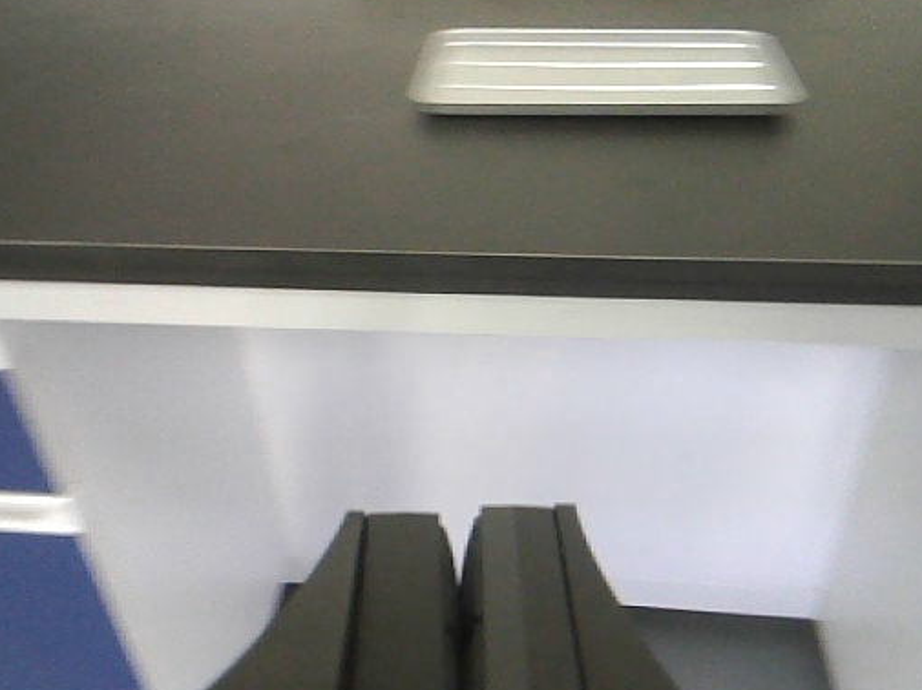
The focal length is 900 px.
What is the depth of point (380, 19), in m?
0.73
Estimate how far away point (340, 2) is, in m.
0.78
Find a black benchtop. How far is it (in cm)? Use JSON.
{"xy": [143, 112], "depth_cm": 58.4}
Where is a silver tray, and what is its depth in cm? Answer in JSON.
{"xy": [471, 70], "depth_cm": 62.7}
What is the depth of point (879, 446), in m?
0.91
